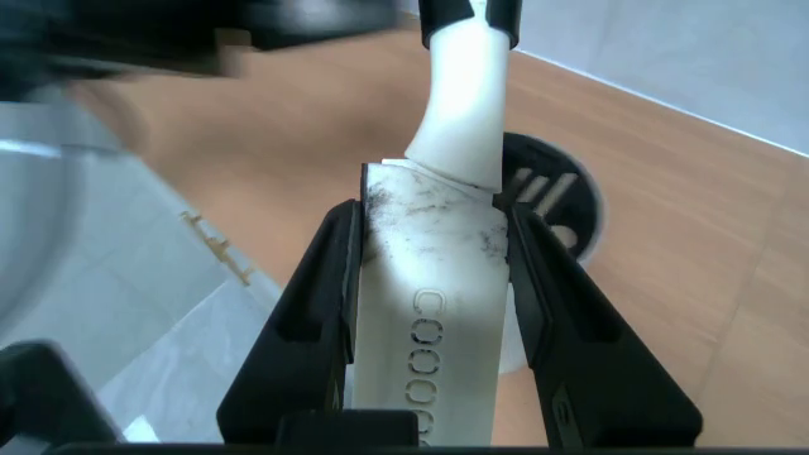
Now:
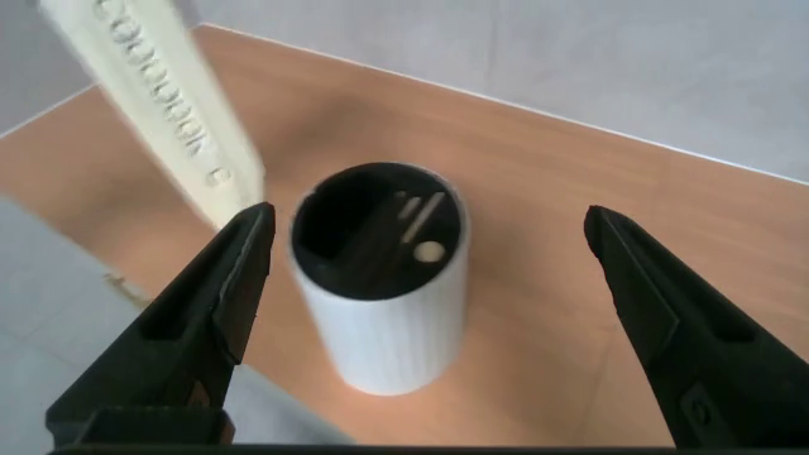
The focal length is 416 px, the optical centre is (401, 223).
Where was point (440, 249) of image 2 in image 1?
[573, 235]
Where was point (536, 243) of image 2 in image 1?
[638, 241]
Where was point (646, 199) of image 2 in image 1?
[769, 209]
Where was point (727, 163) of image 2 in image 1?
out of view
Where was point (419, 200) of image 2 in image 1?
[546, 180]
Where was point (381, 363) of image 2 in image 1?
hidden
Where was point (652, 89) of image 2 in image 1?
[799, 85]
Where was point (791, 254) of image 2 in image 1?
out of view
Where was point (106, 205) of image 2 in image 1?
[195, 147]
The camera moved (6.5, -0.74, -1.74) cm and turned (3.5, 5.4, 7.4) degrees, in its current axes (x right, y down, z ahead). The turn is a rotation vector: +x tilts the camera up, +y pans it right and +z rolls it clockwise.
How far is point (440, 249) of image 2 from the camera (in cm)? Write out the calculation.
Match in image 1: (573, 235)
Lens distortion: small
Corrected for the turn = (573, 235) rotated by (-3.5, -5.4, -7.4) degrees = (531, 241)
Disparity in x = 531 − 440 = 91 px
Pixels from centre = 531 − 401 = 130 px
Depth = (focal length × move right − pixels from centre × move ahead) ÷ disparity = (416 × 6.5 − 130 × (-1.74)) ÷ 91 = (2704 − (-226.2)) ÷ 91 = 2930.2 ÷ 91 = 32.2 cm
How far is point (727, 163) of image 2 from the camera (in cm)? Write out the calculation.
Match in image 1: out of view, so can't triangulate
Depth ≈ 60.3 cm
